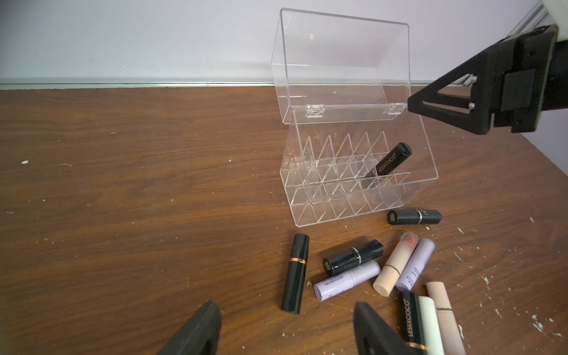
(1) If I'm looking through this camera, how far away is the lipstick at (298, 256) in inches? Leave out the unit.
Solution: 8.8
(2) The lipstick at (298, 256) sideways from the fingers: how far in inches? Leave out the unit. Count right as positive.
Solution: +0.6
